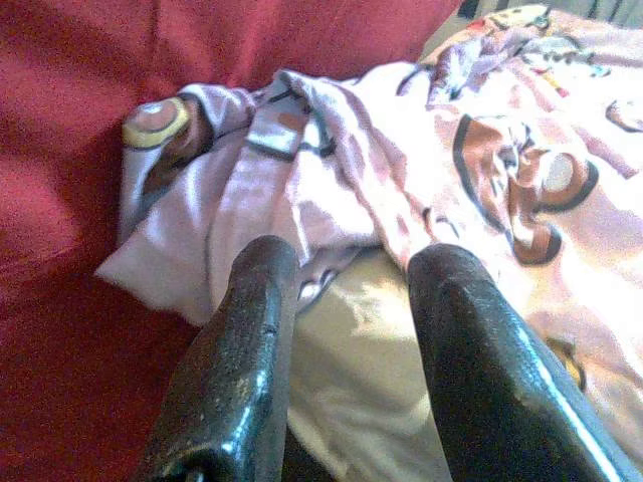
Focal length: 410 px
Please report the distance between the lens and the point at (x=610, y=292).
36.1 centimeters

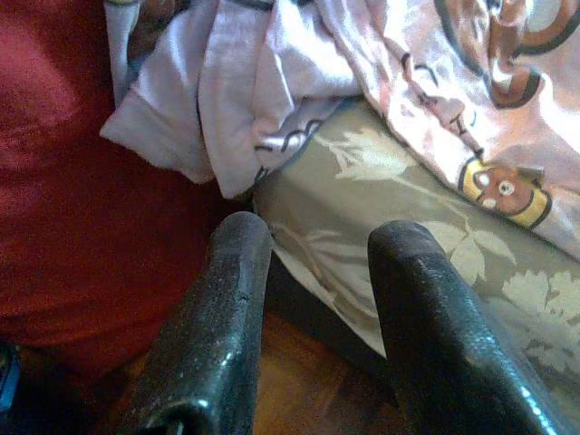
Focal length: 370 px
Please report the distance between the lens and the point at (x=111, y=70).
32.7 centimeters

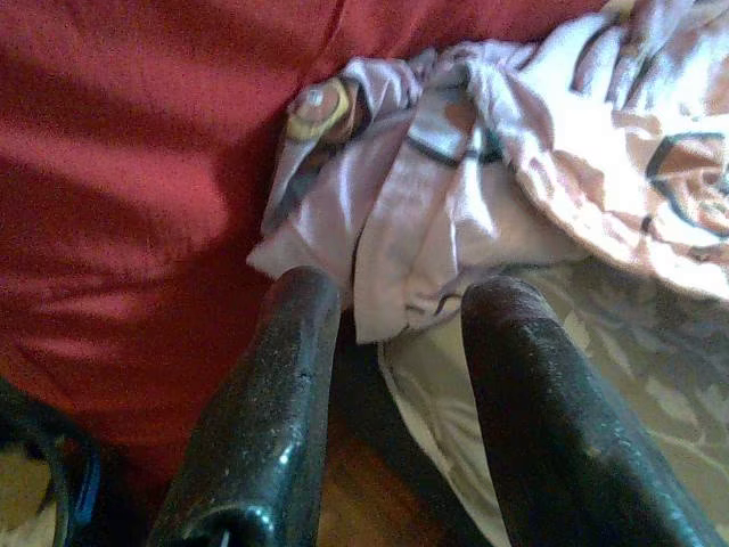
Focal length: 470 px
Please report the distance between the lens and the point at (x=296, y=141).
35.1 centimeters

